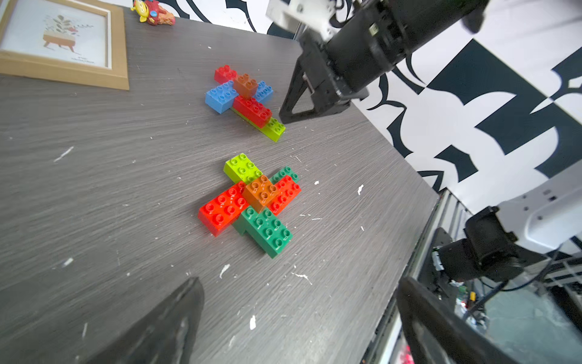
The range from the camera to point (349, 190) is 42.3 cm.
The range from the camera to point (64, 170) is 21.7 cm.
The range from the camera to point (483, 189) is 59.4 cm.
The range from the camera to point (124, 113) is 28.6 cm.
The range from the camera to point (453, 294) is 36.9 cm.
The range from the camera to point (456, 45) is 54.2 cm.
